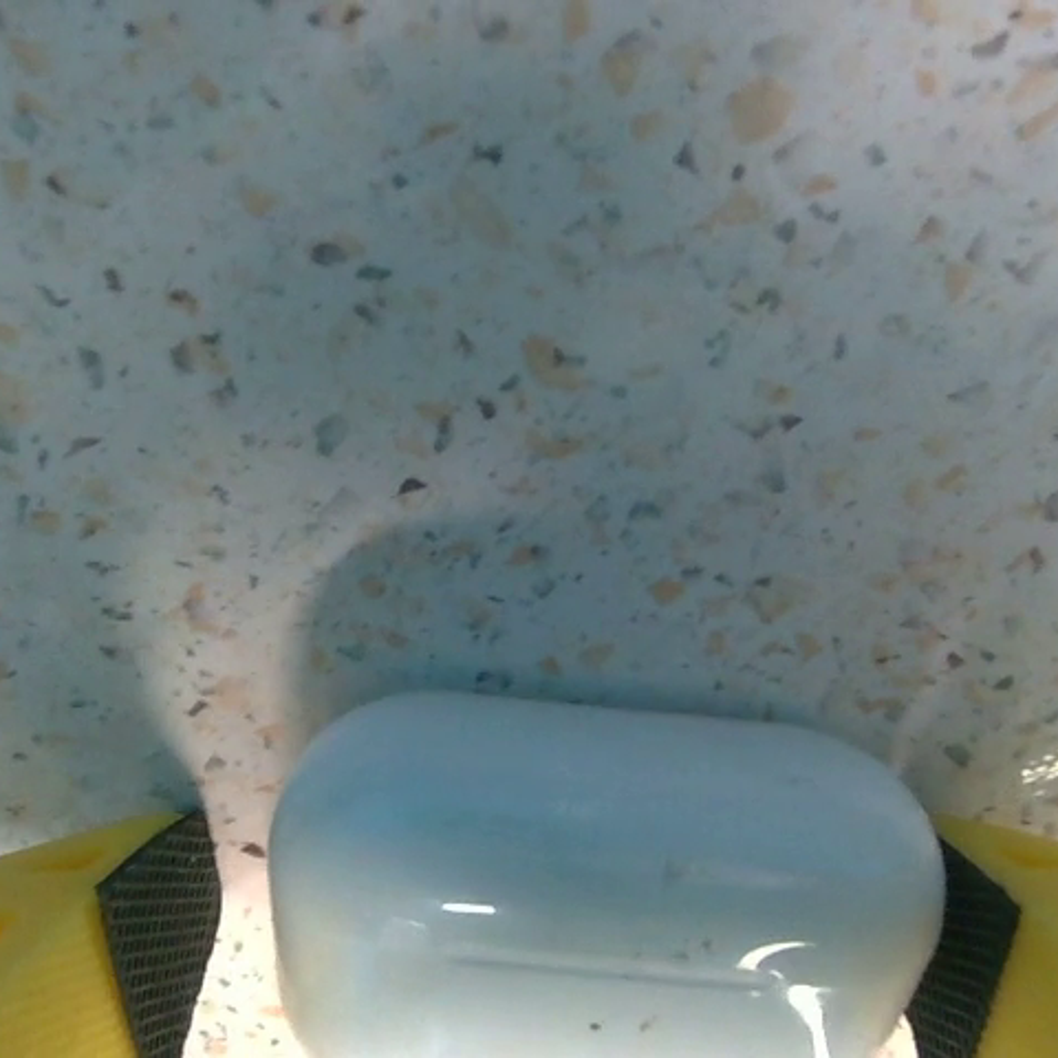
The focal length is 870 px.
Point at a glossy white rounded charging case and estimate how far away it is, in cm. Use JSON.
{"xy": [602, 871], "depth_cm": 7.0}
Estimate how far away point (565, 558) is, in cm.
7.8
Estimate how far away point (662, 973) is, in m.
0.073
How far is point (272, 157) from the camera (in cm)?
6.5
